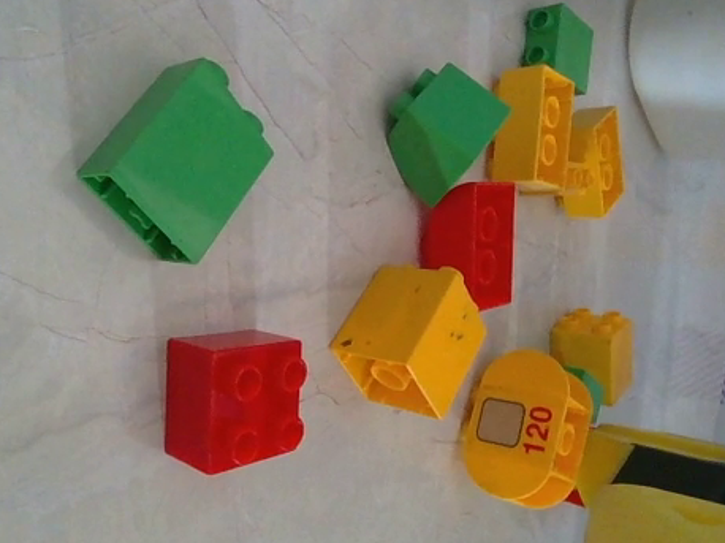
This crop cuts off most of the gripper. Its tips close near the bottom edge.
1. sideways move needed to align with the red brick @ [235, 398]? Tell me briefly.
Something like 12 mm left.
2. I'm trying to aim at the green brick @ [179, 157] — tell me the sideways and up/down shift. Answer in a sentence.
24 mm left and 36 mm up should do it.
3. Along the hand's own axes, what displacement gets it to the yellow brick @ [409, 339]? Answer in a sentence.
Measured from the fingertips in gripper coordinates, the yellow brick @ [409, 339] lies 39 mm right, 27 mm down and 98 mm forward.
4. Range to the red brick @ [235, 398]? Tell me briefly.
Maybe 152 mm.
